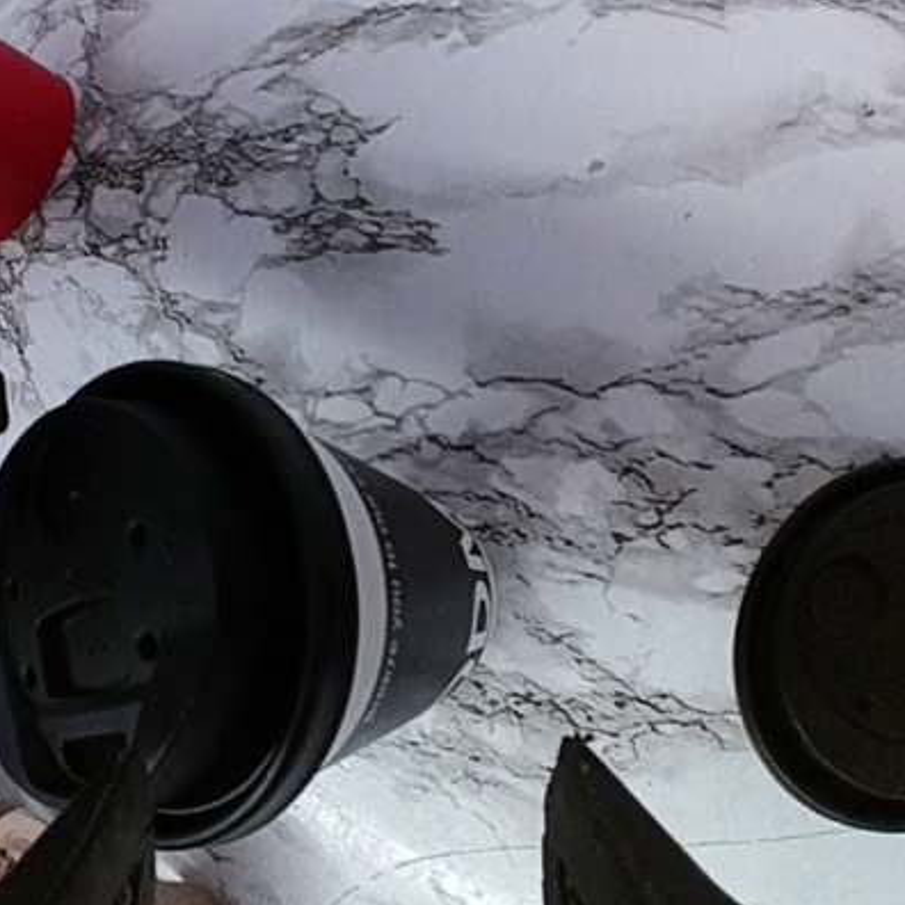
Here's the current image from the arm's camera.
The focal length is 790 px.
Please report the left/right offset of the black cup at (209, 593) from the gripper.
left 0.8 inches
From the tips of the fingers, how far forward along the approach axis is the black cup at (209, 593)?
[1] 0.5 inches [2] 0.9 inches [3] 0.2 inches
[2]
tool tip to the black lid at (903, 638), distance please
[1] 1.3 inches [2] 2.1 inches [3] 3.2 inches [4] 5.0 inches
[4]
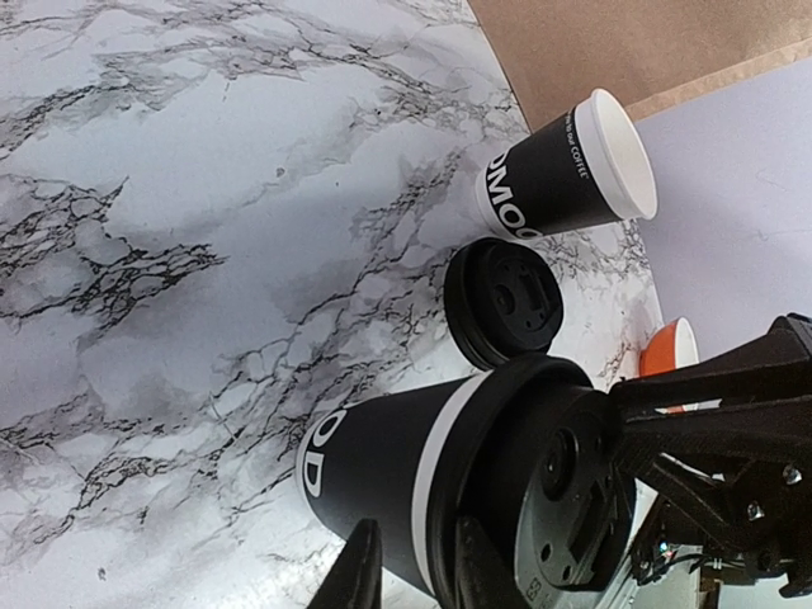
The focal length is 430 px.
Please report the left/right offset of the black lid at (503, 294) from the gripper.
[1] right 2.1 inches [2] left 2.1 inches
[1]
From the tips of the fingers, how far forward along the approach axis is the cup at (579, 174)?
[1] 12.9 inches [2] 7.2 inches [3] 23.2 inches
[2]
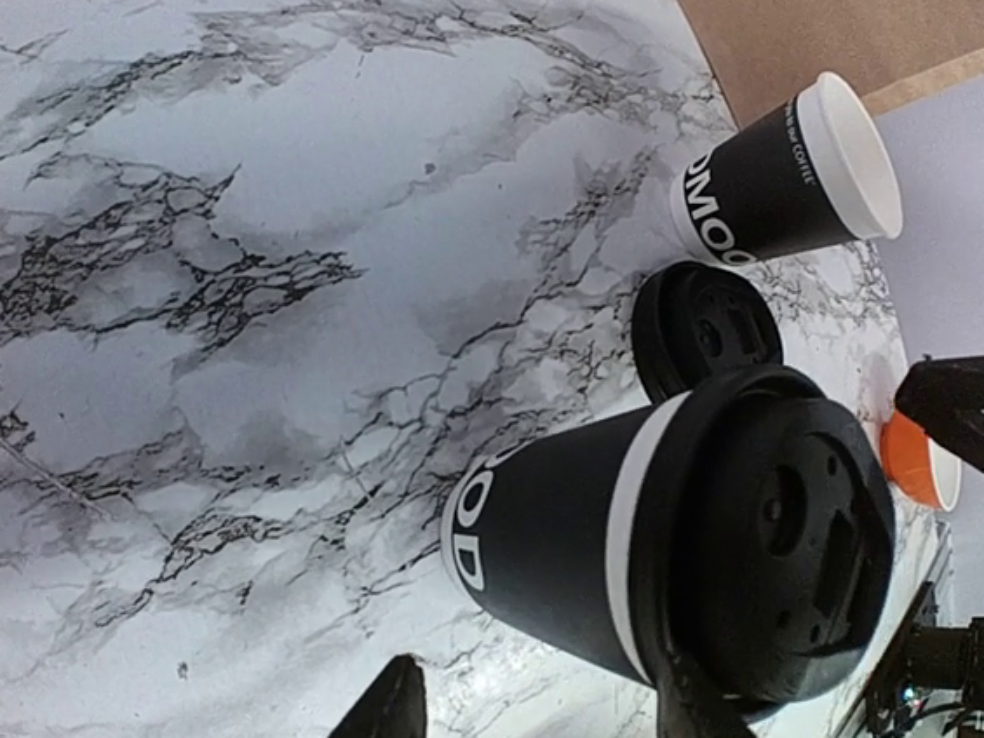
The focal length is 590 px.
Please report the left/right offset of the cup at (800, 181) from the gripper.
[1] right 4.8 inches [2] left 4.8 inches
[1]
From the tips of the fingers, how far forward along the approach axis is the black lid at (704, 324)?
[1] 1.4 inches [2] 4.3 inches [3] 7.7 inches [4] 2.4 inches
[3]
